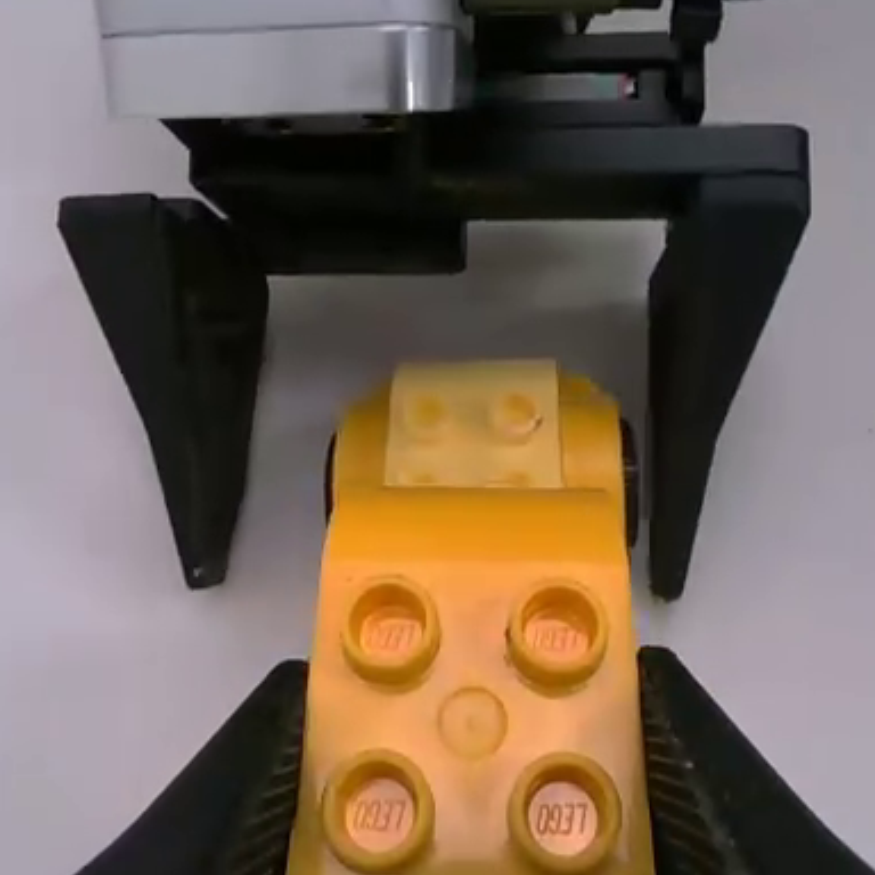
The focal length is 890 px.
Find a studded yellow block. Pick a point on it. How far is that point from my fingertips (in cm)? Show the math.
Where the fingertips would meet: pixel (473, 705), depth ≈ 9.5 cm
Studded yellow block: pixel (472, 755), depth ≈ 8.2 cm
Forward = object depth - fingertip depth = 8.2 - 9.5 = -1.3 cm
Right of the fingertips ≈ 0.0 cm
Down from the fingertips ≈ 0.0 cm
Distance = √(forward² + right² + down²) = √((-1.3)² + 0.0² + 0.0²) = 1.3 cm
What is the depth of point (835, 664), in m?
0.17
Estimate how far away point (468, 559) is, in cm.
9.3
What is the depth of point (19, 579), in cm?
19.8
